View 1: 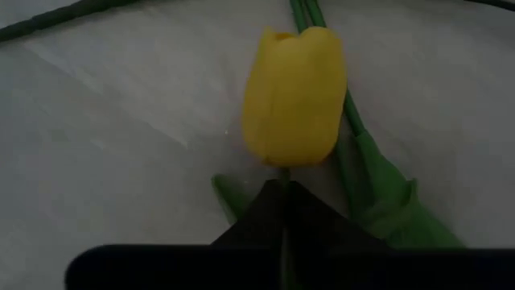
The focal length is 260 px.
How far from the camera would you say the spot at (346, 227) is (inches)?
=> about 2.7 inches
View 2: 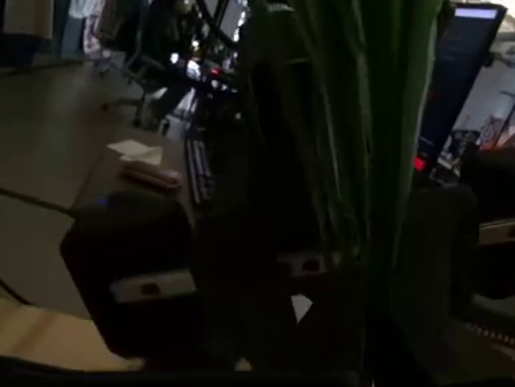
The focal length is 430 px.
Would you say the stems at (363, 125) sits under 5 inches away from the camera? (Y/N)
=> Y
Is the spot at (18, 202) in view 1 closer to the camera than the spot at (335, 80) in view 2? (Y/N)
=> N
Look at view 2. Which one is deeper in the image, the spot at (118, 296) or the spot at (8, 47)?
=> the spot at (8, 47)
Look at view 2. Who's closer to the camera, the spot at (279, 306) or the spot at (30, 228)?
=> the spot at (279, 306)
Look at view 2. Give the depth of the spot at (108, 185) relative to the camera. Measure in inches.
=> about 35.7 inches
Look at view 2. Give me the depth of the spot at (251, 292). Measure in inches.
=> about 5.7 inches
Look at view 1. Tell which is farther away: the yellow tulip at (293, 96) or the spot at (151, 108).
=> the spot at (151, 108)
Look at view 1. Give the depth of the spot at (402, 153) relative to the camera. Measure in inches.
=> about 3.9 inches
